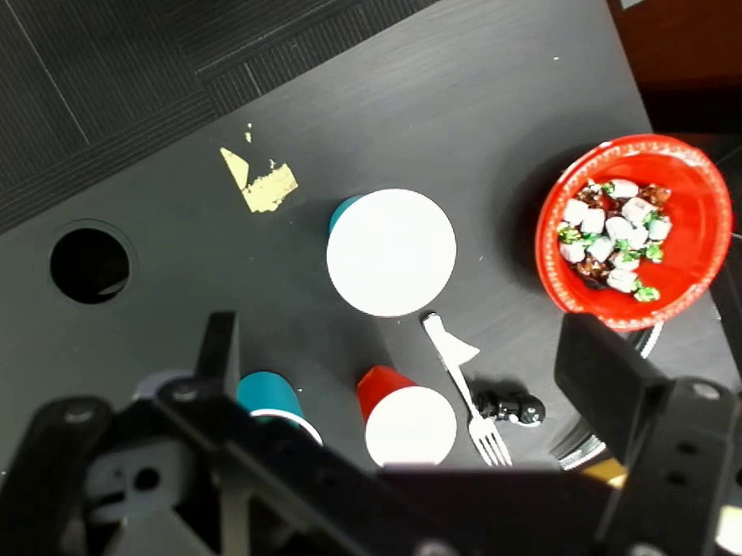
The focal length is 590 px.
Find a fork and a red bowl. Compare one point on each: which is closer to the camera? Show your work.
Fork: at (489, 444), depth ≈ 60.8 cm
Red bowl: at (647, 159), depth ≈ 52.0 cm
Compare the depths: 52.0 < 60.8
Answer: red bowl
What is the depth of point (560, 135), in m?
0.55
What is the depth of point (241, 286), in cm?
56.4
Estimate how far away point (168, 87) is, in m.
1.25
